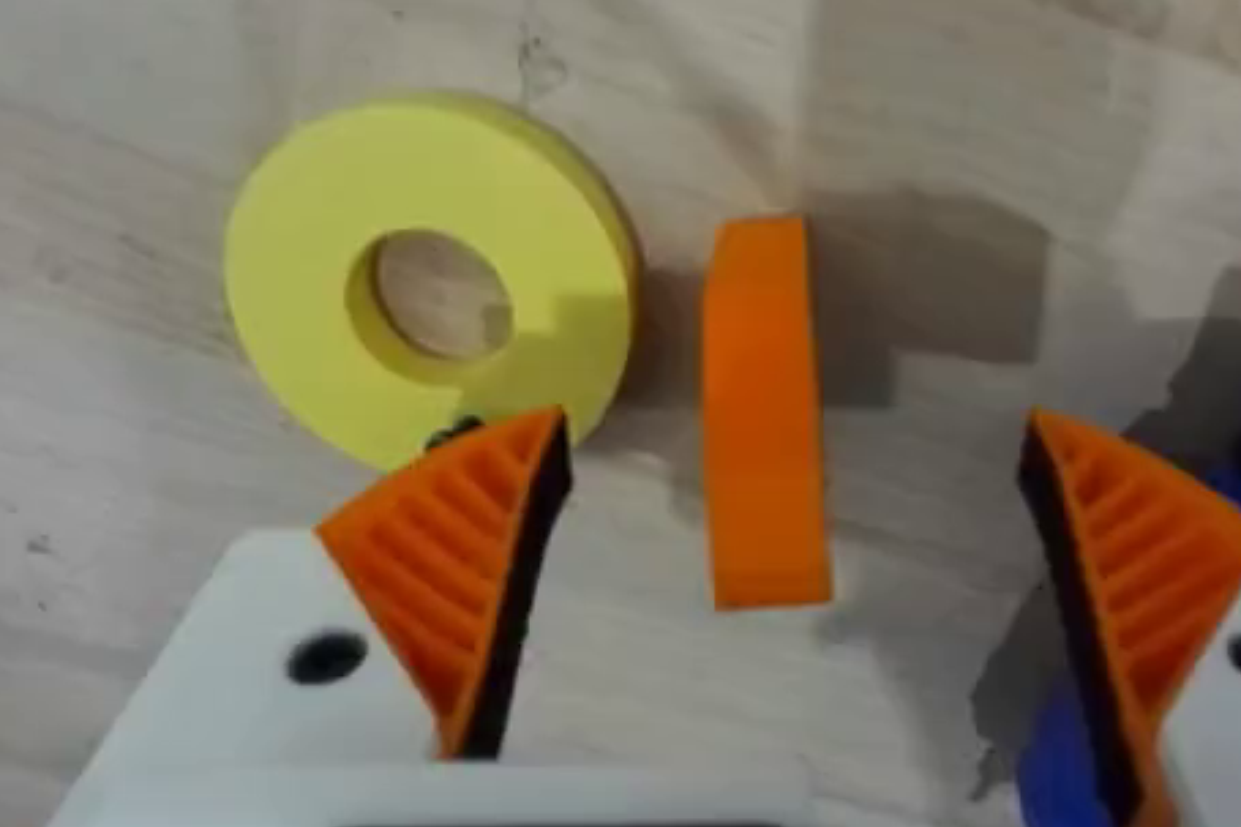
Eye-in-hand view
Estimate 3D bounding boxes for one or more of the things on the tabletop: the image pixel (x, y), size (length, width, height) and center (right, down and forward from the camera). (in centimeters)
orange block: [759, 405]; [4.2, 2.0, 8.9]; [2.8, -0.9, 19.2] cm

